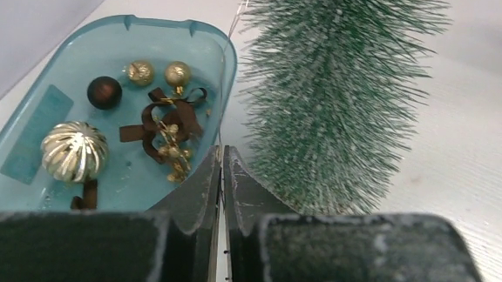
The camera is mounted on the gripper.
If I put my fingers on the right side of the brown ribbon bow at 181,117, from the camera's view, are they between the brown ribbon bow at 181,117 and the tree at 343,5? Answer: yes
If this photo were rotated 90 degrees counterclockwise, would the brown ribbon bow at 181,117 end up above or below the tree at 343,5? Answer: below
